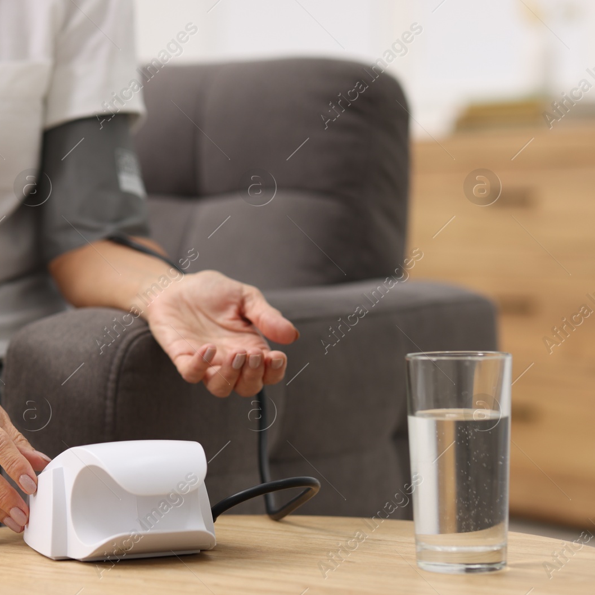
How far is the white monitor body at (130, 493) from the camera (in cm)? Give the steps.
Edges: (23, 533), (213, 521)
Actual size ≈ 12.6 cm
Size in pixels = sqrt((213 - 23)^2 + (533 - 521)^2) = 190 px
Focal length ≈ 2440 px
Depth = focal length * actual size / size in pixels = 2440 * 12.6 / 190 = 161.8 cm
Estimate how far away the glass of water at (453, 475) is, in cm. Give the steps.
Edges: (458, 351), (458, 572)
Actual size ≈ 14.1 cm
Size in pixels = 572 - 351 = 221 px
Depth = focal length * actual size / size in pixels = 2440 * 14.1 / 221 = 155.7 cm
